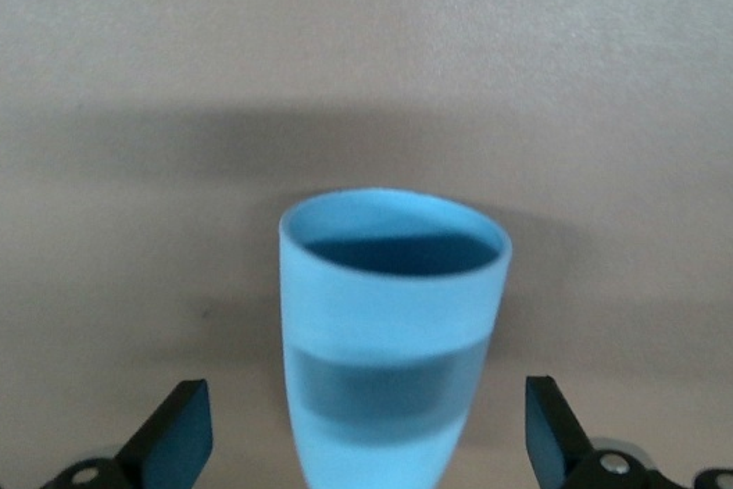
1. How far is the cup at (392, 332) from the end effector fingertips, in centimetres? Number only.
2.2
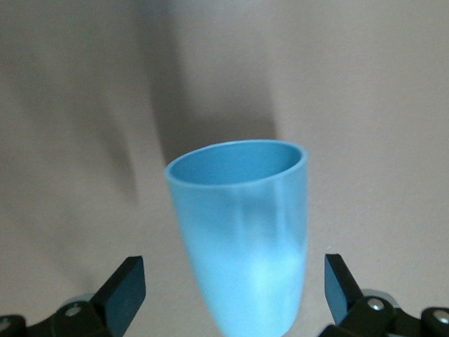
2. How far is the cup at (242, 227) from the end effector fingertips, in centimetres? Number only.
3.4
